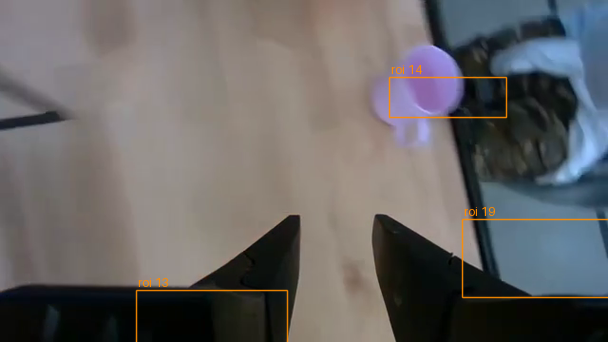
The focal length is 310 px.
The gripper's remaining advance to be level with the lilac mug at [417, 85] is 36 centimeters.
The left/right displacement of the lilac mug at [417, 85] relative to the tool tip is 15 centimeters to the right.
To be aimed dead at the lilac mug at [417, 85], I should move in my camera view up.
